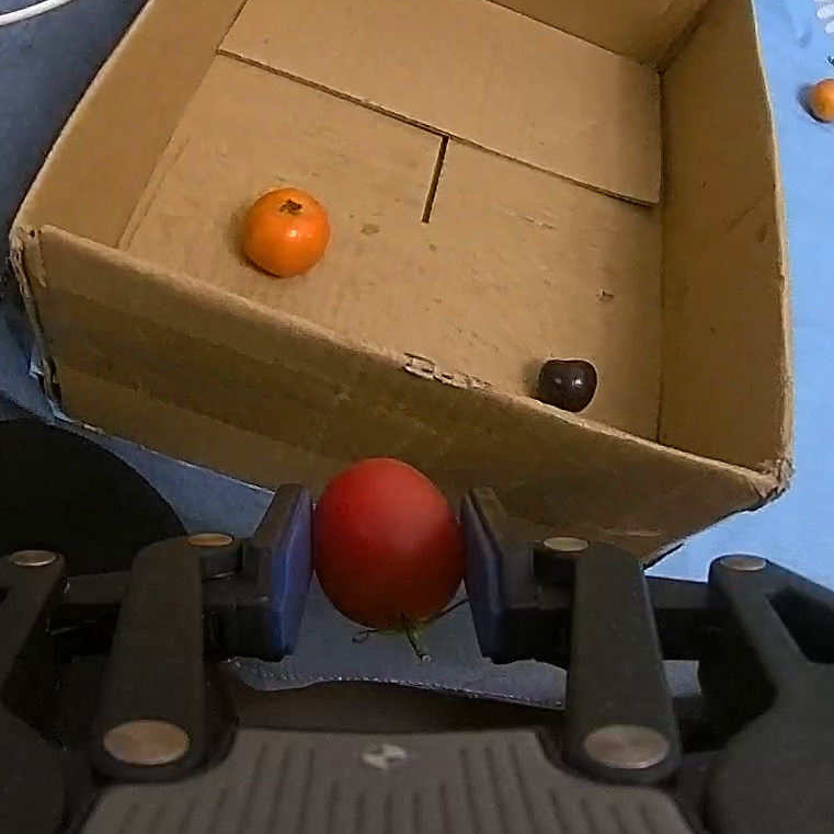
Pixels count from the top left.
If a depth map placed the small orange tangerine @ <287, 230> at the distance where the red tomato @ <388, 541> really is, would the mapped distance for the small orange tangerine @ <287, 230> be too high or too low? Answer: too low
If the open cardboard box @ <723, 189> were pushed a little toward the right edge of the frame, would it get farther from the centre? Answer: yes
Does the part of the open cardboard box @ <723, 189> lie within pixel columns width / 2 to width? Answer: yes
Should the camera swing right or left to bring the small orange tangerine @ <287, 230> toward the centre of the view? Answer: left
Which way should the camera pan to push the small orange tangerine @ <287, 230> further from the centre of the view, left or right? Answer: right
